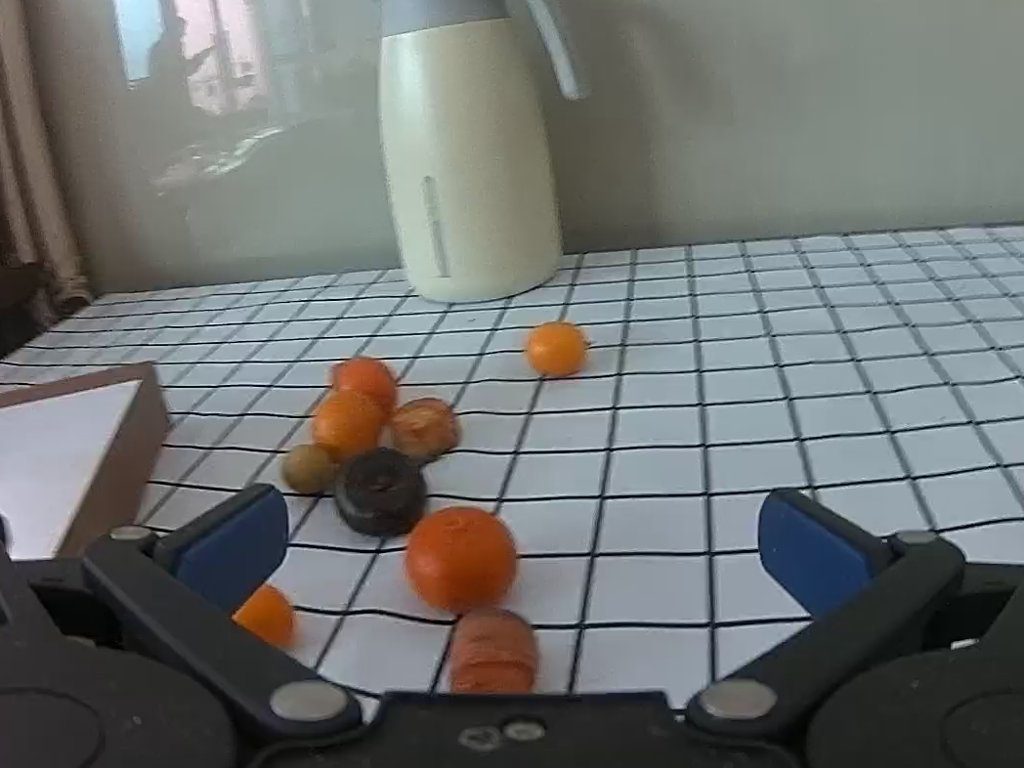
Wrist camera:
Prompt: If y grows downward from the top of the photo, does the brown fruit @ 426,431 have a bigger y than the large orange @ 458,559?
Response: no

Prompt: Reading the photo row by row from the top, which of the large orange @ 458,559 or the brown fruit @ 426,431 would you reach first?
Response: the brown fruit

Prompt: If the brown fruit @ 426,431 and the large orange @ 458,559 swapped places, would the brown fruit @ 426,431 end up closer to the camera than it is now?
Response: yes

